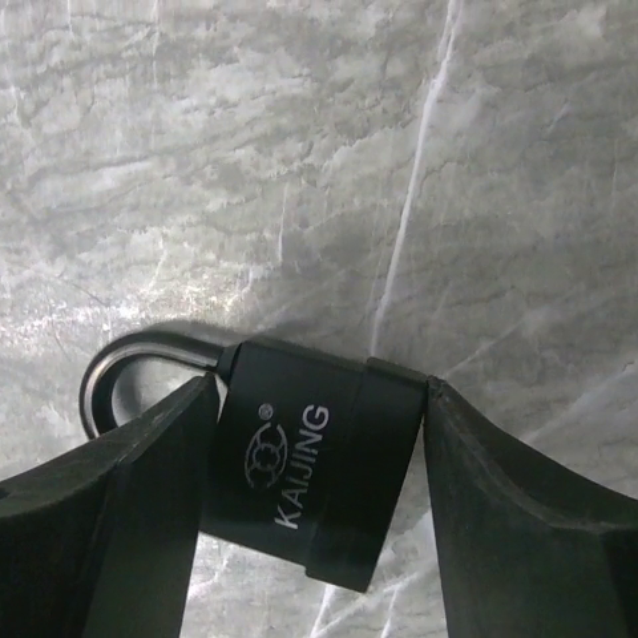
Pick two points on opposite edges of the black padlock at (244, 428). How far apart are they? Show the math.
Real size ≈ 5.0 cm
Endpoints: (212, 535), (271, 339)
Apparent size = √((271 − 212)² + (535 − 339)²) = 205 px
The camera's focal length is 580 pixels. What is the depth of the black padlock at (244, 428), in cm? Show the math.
Depth = focal length × real size / apparent size = 580 × 5.0 / 205 = 14.1 cm
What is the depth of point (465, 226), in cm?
15.7
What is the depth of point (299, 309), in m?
0.16
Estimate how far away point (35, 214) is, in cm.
16.0
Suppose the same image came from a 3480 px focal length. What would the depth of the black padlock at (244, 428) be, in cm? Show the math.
Depth = focal length × real size / apparent size = 3480 × 5.0 / 205 = 84.9 cm
